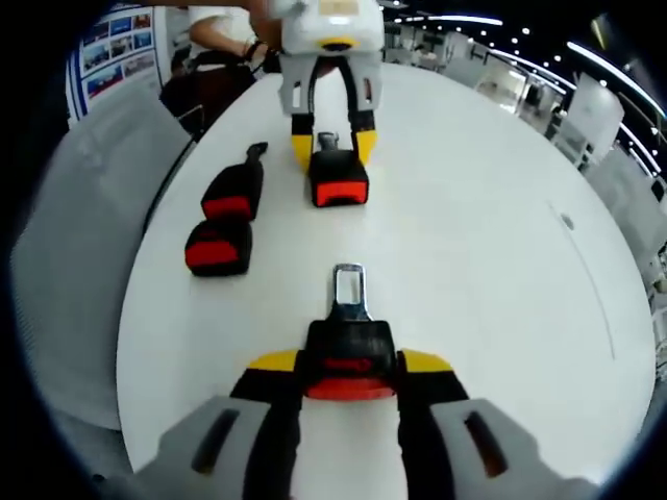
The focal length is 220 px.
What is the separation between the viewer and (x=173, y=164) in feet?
0.820

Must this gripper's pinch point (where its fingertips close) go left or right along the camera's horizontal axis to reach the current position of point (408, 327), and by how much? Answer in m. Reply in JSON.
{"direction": "right", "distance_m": 0.042}

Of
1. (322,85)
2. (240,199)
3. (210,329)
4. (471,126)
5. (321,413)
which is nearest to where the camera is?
(321,413)

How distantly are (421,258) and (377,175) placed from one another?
0.112 m

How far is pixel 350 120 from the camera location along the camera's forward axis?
0.192 m

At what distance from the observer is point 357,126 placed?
7.50 inches

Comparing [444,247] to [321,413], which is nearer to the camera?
[321,413]

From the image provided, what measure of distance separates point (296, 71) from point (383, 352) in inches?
9.08

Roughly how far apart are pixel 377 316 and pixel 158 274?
0.645 ft

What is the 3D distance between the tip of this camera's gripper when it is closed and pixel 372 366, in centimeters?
2.9

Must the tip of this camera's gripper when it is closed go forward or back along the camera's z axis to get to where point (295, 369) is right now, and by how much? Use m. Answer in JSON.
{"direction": "back", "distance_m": 0.041}

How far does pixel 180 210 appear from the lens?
199 millimetres

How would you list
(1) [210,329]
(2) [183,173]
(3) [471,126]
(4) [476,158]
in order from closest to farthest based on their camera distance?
(1) [210,329], (2) [183,173], (4) [476,158], (3) [471,126]

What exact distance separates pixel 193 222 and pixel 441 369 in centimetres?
23.9

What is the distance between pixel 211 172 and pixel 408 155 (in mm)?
261

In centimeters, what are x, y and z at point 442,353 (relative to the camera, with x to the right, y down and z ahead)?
(7.0, 6.8, 12.9)

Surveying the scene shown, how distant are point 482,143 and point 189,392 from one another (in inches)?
21.68

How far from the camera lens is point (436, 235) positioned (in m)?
0.186

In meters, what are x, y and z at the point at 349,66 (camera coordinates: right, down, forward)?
(0.008, -0.175, 0.148)

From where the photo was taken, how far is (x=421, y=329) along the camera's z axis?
0.458 ft

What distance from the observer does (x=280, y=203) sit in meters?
0.202

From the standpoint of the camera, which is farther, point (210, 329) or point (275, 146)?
point (275, 146)

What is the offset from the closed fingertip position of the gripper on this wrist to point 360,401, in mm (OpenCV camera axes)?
(8, 28, -12)

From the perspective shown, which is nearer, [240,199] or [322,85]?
[240,199]

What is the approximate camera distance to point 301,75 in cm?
15.0

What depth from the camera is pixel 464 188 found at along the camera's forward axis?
23.2cm

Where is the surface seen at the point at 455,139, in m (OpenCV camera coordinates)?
(0.208, -0.210, 0.319)
